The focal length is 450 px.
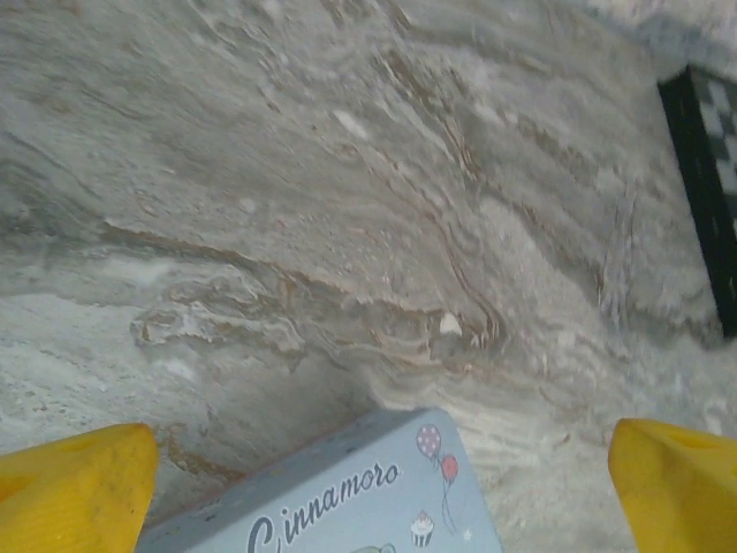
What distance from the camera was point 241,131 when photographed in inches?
12.58

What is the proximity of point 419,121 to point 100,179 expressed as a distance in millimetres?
255

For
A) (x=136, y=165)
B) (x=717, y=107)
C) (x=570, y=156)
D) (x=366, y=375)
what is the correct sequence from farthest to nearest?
(x=717, y=107)
(x=570, y=156)
(x=366, y=375)
(x=136, y=165)

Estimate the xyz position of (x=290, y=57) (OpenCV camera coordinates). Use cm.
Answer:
(-6.5, -17.3, 35.3)

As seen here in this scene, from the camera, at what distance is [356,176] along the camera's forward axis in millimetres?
355

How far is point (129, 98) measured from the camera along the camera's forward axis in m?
0.29

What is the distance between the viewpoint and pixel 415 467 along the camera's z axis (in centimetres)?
23.8

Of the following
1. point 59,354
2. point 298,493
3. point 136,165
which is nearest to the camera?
point 298,493

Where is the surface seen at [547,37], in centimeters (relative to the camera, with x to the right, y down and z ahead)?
(20.2, -27.9, 52.2)

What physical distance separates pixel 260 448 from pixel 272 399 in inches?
1.19

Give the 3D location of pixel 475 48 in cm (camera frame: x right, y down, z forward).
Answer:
(10.3, -23.3, 45.8)

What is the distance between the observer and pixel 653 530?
8.0cm

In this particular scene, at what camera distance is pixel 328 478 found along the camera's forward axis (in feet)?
0.71

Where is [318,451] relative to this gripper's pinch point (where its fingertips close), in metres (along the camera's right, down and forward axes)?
(-0.034, 0.066, 0.169)

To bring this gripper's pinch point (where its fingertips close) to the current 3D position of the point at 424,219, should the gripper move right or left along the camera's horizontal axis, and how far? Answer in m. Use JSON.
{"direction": "right", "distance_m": 0.040}

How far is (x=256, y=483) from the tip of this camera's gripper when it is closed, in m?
0.18

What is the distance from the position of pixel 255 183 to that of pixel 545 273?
0.907 feet

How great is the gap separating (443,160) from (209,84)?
0.658 ft

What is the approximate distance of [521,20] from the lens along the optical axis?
0.51 m

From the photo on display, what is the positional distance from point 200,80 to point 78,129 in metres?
0.09

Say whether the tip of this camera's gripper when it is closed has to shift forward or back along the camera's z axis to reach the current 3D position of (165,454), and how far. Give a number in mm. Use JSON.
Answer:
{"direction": "forward", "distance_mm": 160}

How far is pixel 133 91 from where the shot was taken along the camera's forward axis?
0.29 meters

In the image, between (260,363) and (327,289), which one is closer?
(260,363)

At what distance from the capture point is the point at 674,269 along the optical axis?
1.740 ft

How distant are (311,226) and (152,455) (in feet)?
0.81

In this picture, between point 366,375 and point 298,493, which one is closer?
point 298,493

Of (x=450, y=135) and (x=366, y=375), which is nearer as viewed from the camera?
(x=366, y=375)
